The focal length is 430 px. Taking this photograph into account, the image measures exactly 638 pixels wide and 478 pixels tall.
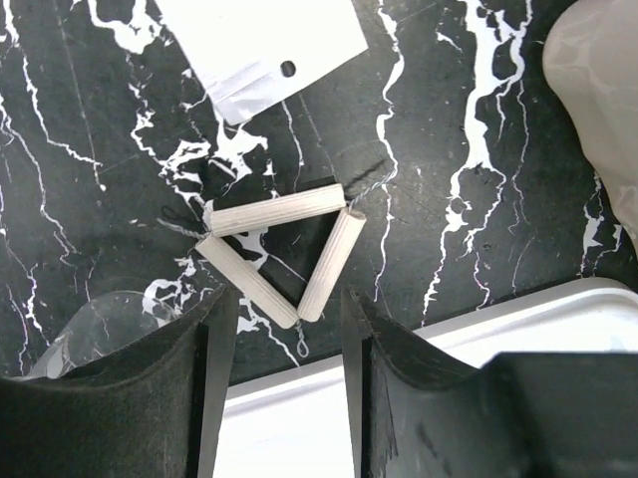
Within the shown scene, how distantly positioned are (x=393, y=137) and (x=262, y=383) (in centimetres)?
13.1

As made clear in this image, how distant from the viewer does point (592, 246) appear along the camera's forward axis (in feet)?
0.658

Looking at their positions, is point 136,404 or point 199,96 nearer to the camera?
point 136,404

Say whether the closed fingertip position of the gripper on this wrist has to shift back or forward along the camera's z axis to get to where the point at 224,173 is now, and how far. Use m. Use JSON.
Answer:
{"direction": "forward", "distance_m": 0.024}

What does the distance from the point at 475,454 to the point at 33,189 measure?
18.6 centimetres

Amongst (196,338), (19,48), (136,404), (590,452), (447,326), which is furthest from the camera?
(447,326)

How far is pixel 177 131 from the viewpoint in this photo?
165 mm

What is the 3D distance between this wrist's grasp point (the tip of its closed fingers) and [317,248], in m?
0.045

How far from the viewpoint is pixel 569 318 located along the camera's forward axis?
0.651 feet

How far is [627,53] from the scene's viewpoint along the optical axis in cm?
11.3

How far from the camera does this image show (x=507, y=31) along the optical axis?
0.527ft

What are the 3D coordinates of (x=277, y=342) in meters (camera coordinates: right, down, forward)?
(-0.020, 0.050, 0.208)

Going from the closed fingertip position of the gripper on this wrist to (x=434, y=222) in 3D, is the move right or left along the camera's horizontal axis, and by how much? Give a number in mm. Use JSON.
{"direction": "right", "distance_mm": 61}

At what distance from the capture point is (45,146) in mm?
163

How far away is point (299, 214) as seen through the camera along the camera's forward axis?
17.5cm

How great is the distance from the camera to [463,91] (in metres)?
0.168

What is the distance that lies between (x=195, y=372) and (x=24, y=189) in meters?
0.129

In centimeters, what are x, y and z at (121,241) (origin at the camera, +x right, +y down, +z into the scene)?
(-8.4, 0.1, 18.1)

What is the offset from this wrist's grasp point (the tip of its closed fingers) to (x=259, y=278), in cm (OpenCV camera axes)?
(-1.5, -0.2, 4.2)

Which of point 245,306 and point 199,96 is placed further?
point 245,306

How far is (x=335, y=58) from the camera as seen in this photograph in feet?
0.518

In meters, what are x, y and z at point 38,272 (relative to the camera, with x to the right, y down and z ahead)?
(-0.122, 0.015, 0.183)

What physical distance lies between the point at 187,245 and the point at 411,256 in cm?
9.8

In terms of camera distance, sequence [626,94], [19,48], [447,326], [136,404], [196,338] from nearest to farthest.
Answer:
1. [136,404]
2. [196,338]
3. [626,94]
4. [19,48]
5. [447,326]

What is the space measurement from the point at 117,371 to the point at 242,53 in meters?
0.121

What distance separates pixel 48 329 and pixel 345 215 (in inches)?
5.76

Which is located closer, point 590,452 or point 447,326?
point 590,452
